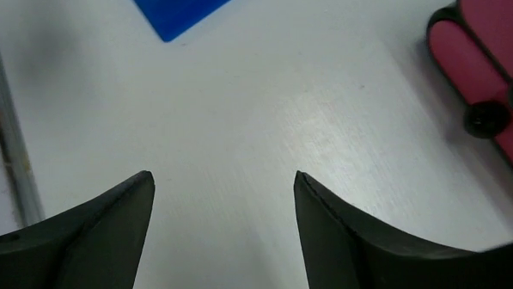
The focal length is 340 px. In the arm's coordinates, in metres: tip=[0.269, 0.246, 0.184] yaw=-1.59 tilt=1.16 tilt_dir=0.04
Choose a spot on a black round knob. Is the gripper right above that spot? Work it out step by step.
Black round knob: pixel (487, 119)
Going straight down, the gripper lands at: (254, 209)
Error right in the image ≈ 0.186 m
Error up in the image ≈ 0.064 m
Image right, in the arm's axes = (cos(yaw), sin(yaw)) = (cos(-1.59), sin(-1.59)) = (-0.019, -1.000)
Image up, in the arm's axes = (-sin(yaw), cos(yaw)) = (1.000, -0.019)
Move = error right · image right + error up · image up = 0.186 · (-0.019, -1.000) + 0.064 · (1.000, -0.019) = (0.060, -0.187) m
Goal = tip + move = (0.269, 0.246) + (0.060, -0.187) = (0.329, 0.059) m
Distance to move = √(0.060² + (-0.187)²) = 0.196 m
Lined up (within 0.02 m)? 0.196 ≥ 0.02, so no
